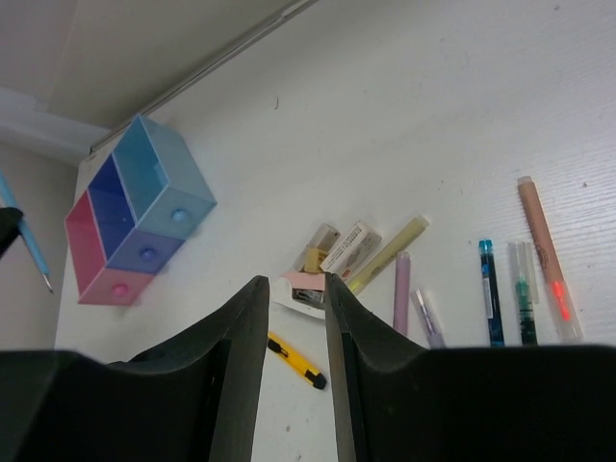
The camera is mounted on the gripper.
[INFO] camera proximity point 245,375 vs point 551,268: Point 245,375
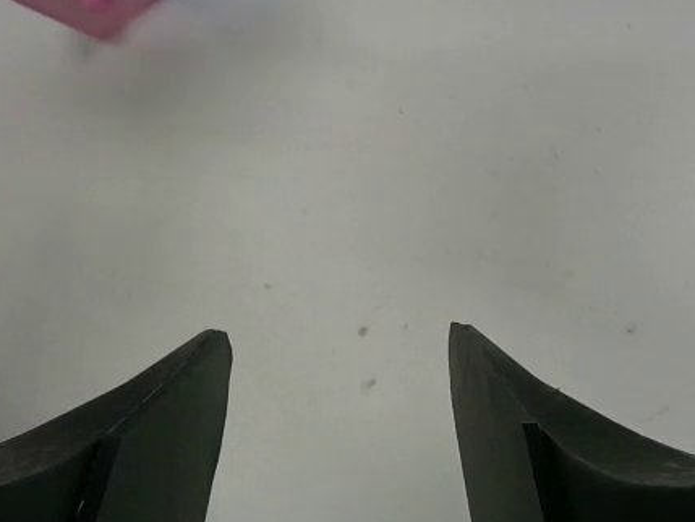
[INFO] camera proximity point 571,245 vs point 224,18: Point 571,245
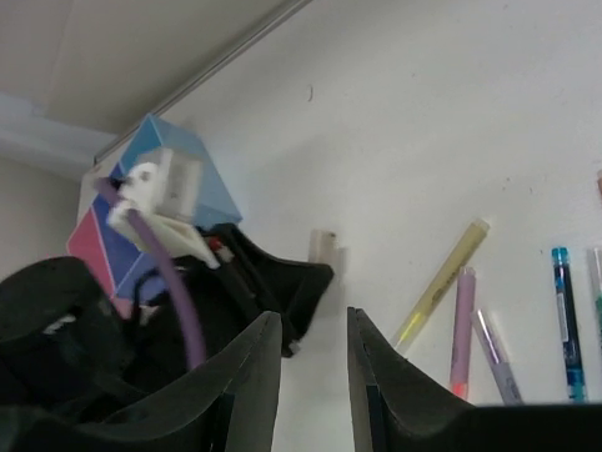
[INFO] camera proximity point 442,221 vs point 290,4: Point 442,221
